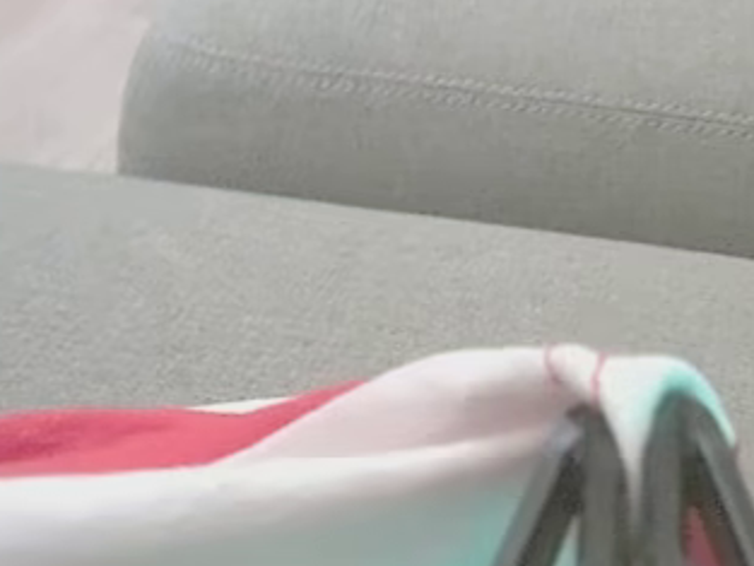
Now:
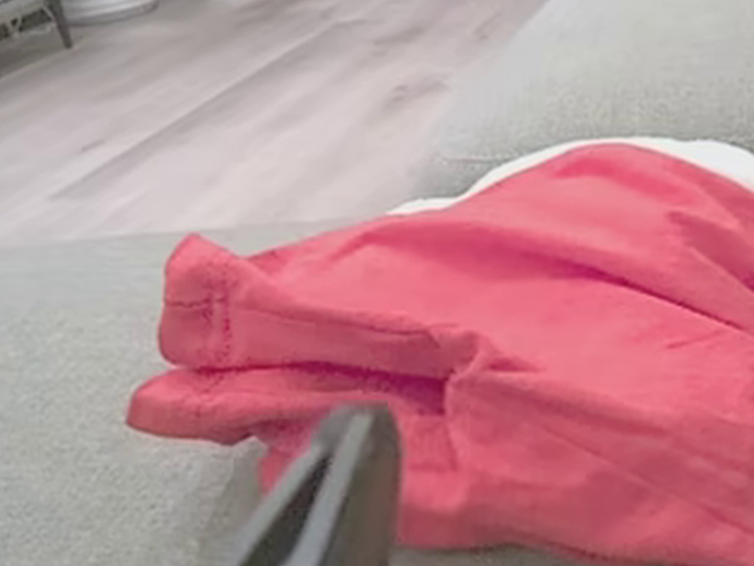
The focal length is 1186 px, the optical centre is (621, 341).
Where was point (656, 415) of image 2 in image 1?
out of view
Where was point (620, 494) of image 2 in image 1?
out of view
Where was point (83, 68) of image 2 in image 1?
out of view
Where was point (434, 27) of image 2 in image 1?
out of view
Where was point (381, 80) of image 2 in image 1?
out of view
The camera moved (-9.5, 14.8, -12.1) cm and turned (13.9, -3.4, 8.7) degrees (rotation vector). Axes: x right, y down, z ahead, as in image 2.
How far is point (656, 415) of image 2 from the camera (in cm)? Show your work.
Same point in image 1: out of view, so can't triangulate
Depth: about 25.6 cm
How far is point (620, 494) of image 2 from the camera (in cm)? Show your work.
Same point in image 1: out of view, so can't triangulate
Depth: about 24.9 cm
